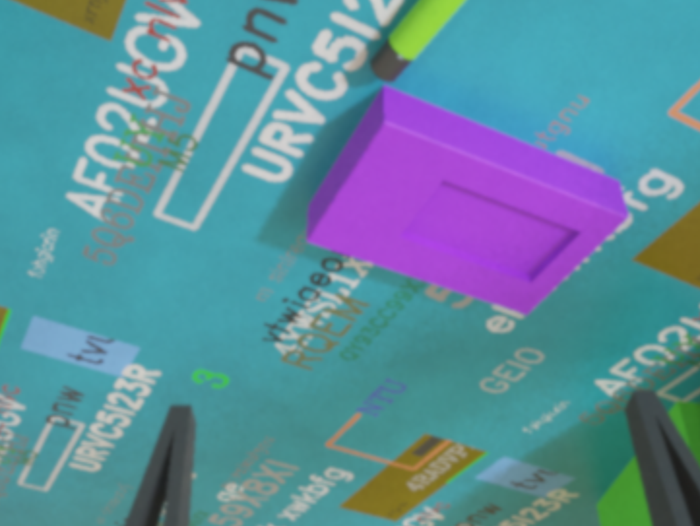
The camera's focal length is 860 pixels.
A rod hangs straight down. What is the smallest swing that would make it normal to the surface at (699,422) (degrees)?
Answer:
90 deg
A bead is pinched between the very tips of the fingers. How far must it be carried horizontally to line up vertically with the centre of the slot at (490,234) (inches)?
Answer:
3.8 inches
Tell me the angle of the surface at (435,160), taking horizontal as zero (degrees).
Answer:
0 deg
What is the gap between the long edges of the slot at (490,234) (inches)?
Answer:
1.1 inches
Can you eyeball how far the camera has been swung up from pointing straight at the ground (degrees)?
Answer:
48 deg
